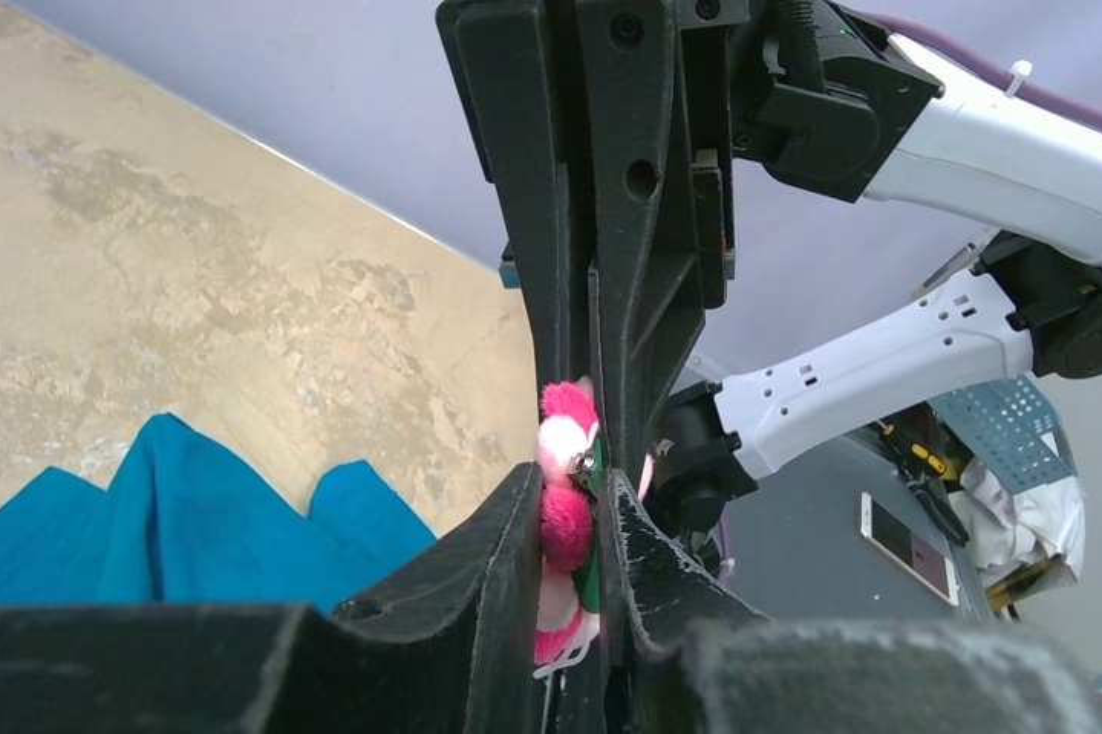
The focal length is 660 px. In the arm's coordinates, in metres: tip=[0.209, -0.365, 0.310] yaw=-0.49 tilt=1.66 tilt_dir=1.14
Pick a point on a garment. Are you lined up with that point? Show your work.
Garment: at (192, 535)
Where the gripper would land if lowered vertically: (570, 478)
Error right in the image: about -0.084 m
Error up in the image: about 0.081 m, after correcting for the viewing angle (in raw pixels, the point is below the landing spot)
Image right, in the arm's axes = (cos(yaw), sin(yaw)) = (cos(-0.49), sin(-0.49)) = (0.882, -0.471)
Image up, in the arm's axes = (-sin(yaw), cos(yaw)) = (0.471, 0.882)
Move = error right * image right + error up * image up = -0.084 * (0.882, -0.471) + 0.081 * (0.471, 0.882) = (-0.036, 0.111) m
Target = tip + move = (0.209, -0.365) + (-0.036, 0.111) = (0.173, -0.254) m
Distance to move = sqrt((-0.036)^2 + 0.111^2) = 0.117 m
Lined up (within 0.02 m)? 0.117 >= 0.02, so no
